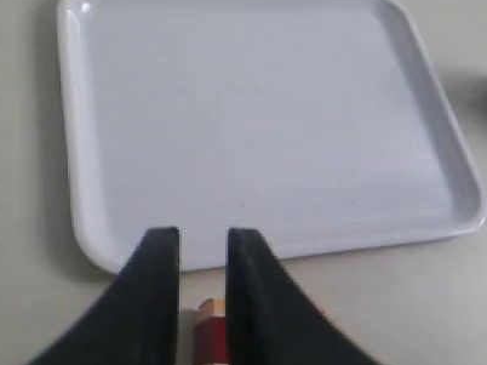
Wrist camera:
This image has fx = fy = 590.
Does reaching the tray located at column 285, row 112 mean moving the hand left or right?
Right.

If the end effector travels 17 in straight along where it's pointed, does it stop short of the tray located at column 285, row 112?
No.

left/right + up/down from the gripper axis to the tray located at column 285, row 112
2.0 in right / 2.5 in down.

